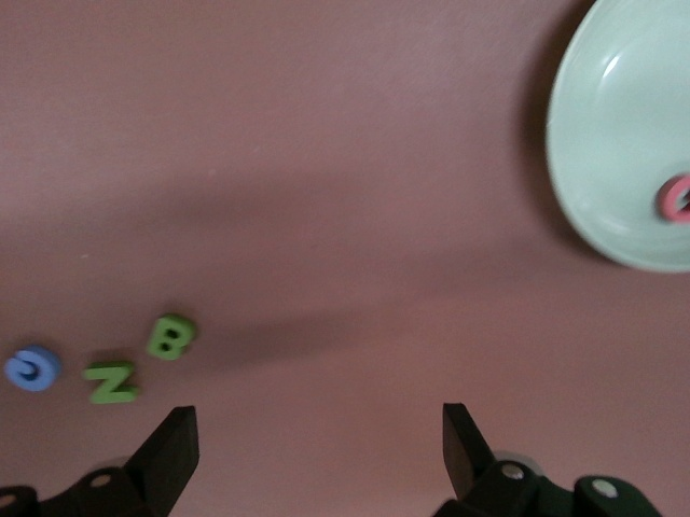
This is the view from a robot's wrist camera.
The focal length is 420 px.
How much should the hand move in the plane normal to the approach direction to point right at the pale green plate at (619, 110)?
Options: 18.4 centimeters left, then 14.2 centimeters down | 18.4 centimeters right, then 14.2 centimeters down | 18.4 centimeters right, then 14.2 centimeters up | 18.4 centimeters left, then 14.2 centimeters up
18.4 centimeters right, then 14.2 centimeters up
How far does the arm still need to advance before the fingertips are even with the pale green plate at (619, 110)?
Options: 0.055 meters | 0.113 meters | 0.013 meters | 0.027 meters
0.113 meters
